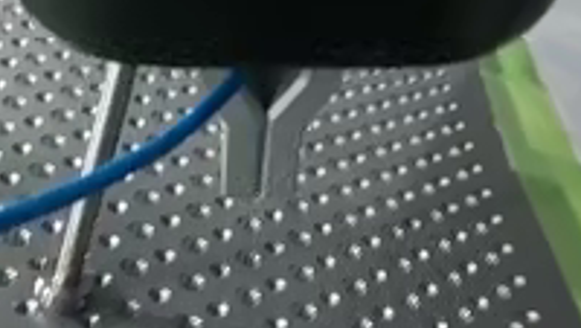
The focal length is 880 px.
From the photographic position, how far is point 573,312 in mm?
358

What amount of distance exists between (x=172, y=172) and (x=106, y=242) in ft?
0.167

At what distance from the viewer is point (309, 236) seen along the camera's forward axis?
34.0 cm

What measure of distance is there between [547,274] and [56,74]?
22.2cm

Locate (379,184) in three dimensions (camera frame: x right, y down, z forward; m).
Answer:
(0.038, 0.009, 0.388)

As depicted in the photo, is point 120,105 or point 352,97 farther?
point 352,97

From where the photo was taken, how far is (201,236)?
12.50 inches

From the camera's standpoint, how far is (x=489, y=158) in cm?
44.4

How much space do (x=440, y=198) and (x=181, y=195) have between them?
0.123 metres

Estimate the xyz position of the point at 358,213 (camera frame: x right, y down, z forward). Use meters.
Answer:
(0.027, 0.020, 0.364)

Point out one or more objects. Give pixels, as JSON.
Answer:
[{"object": "post", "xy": [88, 195]}]

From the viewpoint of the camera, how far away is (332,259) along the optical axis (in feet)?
1.093

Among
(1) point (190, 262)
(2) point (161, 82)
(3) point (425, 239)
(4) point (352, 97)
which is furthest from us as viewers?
(4) point (352, 97)

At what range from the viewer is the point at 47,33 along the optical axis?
40.1 centimetres

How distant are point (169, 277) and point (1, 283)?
55 millimetres

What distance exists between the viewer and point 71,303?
266 millimetres

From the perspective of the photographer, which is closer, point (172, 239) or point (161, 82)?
point (172, 239)

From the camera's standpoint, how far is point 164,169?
344 mm
